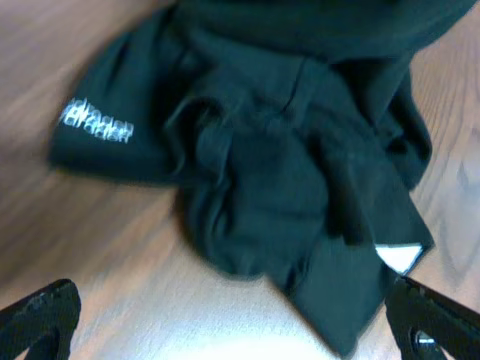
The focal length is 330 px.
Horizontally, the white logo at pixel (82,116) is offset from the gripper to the left.
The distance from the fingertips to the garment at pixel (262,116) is 135 millimetres.
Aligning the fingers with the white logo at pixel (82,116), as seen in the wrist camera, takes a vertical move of 24 millimetres up.
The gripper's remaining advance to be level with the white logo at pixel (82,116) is 112 millimetres.
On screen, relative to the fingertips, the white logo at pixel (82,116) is higher.
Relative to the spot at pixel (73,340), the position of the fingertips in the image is higher.
